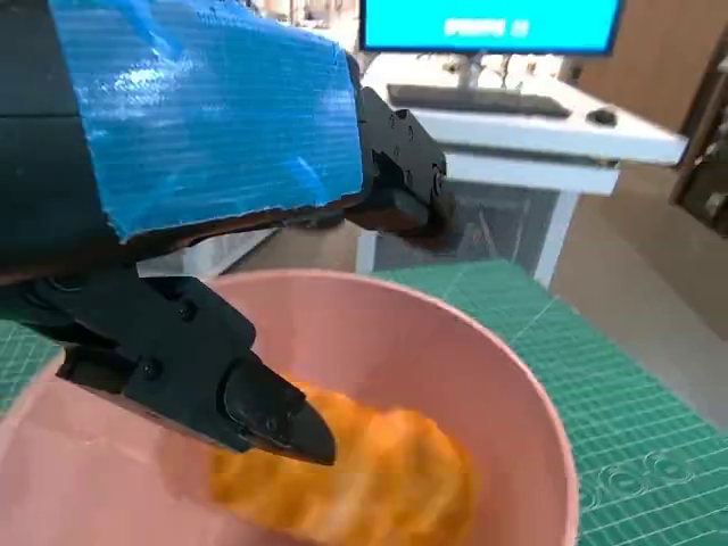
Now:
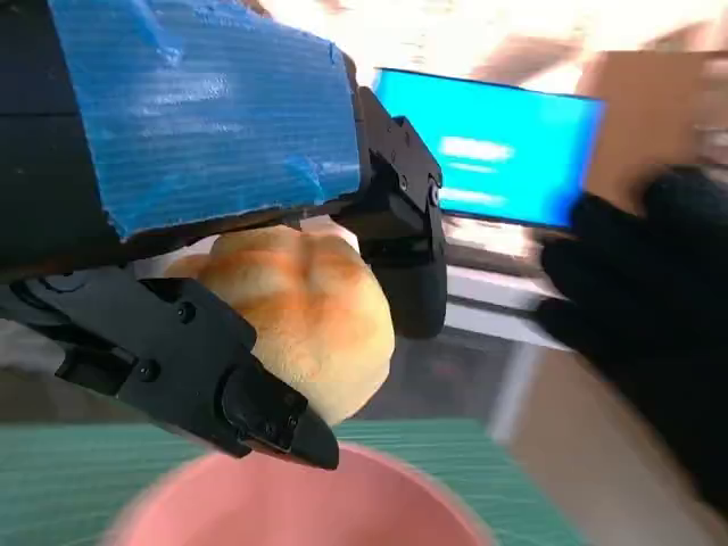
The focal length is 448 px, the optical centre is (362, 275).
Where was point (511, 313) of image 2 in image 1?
[555, 159]
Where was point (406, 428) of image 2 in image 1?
[438, 274]
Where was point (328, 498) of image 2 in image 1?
[341, 336]
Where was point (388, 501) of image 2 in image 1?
[412, 330]
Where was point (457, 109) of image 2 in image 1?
out of view
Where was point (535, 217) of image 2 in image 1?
[579, 43]
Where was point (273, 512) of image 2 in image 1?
[278, 355]
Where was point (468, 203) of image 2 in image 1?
[497, 36]
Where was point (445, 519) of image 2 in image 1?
[482, 339]
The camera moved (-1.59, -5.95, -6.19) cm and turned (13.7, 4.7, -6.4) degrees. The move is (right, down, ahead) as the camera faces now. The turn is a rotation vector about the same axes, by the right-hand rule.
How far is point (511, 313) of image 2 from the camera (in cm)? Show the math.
Same point in image 1: (555, 159)
Lens distortion: small
Corrected for the turn = (555, 159) rotated by (-13.7, -4.7, 6.4) degrees = (514, 289)
Shift in y = 289 - 313 = -24 px
Pixels from centre = 289 - 275 = 14 px
Depth = (focal length · move down - pixels from centre · move ahead) / shift = (448 · (-5.95) - 14 · (-6.19)) / (-24) = (-2665.6 - (-86.66)) / (-24) = -2578.94 / (-24) = 107.5 cm
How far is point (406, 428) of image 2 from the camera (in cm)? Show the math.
Same point in image 1: (438, 274)
Lens distortion: small
Corrected for the turn = (438, 274) rotated by (-13.7, -4.7, 6.4) degrees = (396, 389)
Shift in y = 389 - 428 = -39 px
Pixels from centre = 389 - 275 = 114 px
Depth = (focal length · move down - pixels from centre · move ahead) / shift = (448 · (-5.95) - 114 · (-6.19)) / (-39) = (-2665.6 - (-705.66)) / (-39) = -1959.94 / (-39) = 50.3 cm
